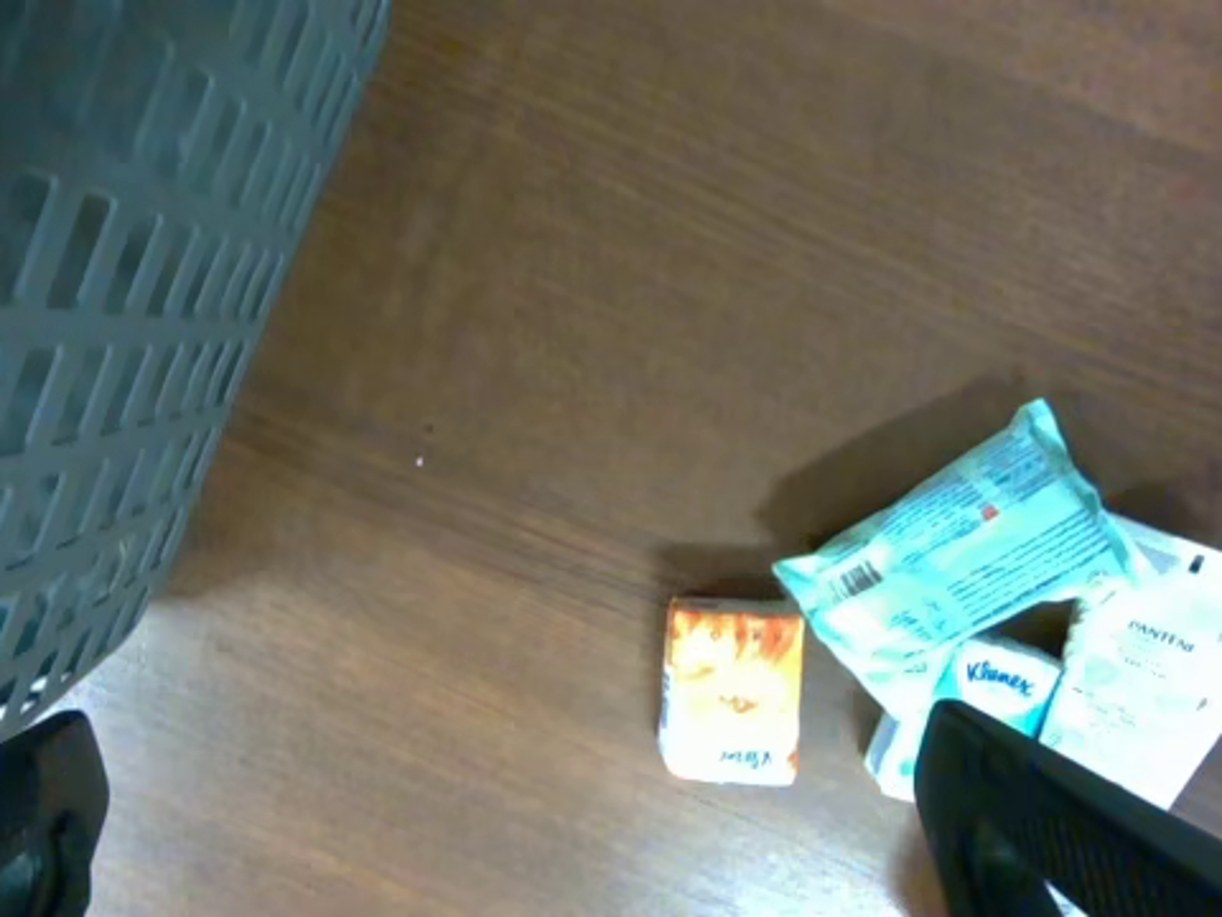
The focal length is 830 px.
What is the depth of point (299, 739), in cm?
39.5
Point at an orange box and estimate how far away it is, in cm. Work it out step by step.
Position in the image: (731, 663)
Edges: (726, 780), (736, 602)
Apparent span = √((736 − 726)² + (780 − 602)²) = 178 px
Physical span ≈ 7.7 cm
Distance = focal length × physical span / apparent span = 830 × 7.7 / 178 = 35.9 cm
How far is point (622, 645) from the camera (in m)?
0.38
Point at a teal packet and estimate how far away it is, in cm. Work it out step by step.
Position in the image: (999, 538)
Edges: (827, 646), (1094, 487)
Apparent span = √((1094 − 827)² + (646 − 487)²) = 311 px
Physical span ≈ 11.6 cm
Distance = focal length × physical span / apparent span = 830 × 11.6 / 311 = 31.0 cm
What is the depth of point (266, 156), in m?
0.28
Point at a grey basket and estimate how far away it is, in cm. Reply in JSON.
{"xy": [24, 169], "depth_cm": 15.6}
